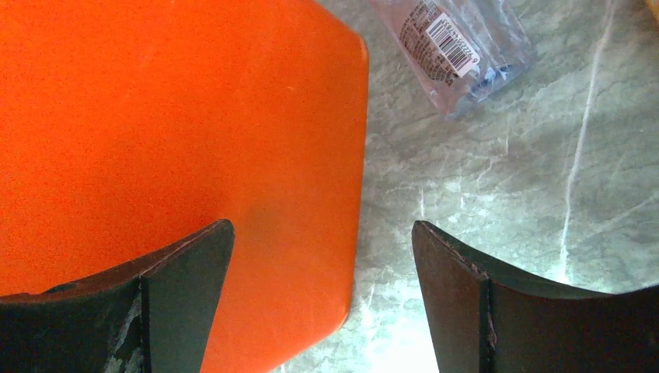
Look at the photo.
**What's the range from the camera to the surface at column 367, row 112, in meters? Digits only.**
0.24

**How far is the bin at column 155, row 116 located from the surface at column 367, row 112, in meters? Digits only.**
0.14

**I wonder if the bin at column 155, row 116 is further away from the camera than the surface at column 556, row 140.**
no

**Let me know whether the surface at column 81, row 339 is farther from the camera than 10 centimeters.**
no

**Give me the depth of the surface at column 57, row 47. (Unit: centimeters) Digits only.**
11

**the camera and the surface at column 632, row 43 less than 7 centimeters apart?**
no

